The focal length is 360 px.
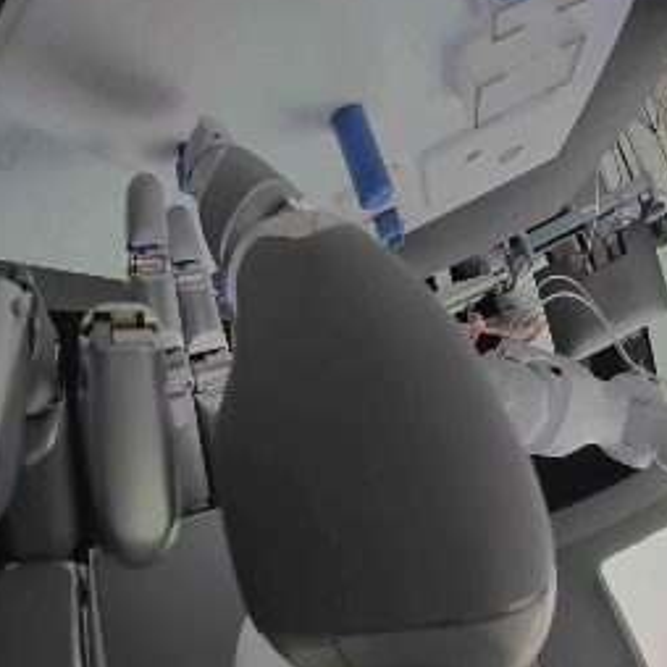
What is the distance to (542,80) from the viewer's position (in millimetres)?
169

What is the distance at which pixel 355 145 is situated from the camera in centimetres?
14.4

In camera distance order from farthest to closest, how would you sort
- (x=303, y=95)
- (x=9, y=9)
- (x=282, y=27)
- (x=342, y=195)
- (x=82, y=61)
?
(x=342, y=195) → (x=303, y=95) → (x=282, y=27) → (x=82, y=61) → (x=9, y=9)

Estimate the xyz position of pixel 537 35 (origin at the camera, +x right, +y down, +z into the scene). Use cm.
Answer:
(10.7, -11.4, 13.8)

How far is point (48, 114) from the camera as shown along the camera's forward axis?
91 mm

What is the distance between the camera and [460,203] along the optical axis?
0.376 m

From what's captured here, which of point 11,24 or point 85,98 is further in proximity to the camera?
point 85,98

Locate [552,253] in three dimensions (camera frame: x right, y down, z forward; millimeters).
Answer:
(1043, -276, 1505)

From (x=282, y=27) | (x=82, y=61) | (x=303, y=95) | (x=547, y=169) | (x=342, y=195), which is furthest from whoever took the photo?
(x=547, y=169)

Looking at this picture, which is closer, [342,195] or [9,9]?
[9,9]

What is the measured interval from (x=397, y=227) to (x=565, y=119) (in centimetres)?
18.5

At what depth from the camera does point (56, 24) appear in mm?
66

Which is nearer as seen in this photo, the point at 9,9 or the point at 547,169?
the point at 9,9

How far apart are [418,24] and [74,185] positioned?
0.171 m

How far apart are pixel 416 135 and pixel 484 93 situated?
6.3 cm

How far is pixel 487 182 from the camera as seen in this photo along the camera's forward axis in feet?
1.121

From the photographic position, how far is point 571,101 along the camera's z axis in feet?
0.789

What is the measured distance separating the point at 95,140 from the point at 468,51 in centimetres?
18.1

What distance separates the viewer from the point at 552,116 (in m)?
0.254

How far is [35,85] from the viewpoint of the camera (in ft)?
0.255

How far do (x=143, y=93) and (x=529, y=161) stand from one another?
366 mm

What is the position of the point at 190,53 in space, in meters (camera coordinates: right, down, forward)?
(-0.049, -0.081, 0.103)

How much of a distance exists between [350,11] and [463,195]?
271mm
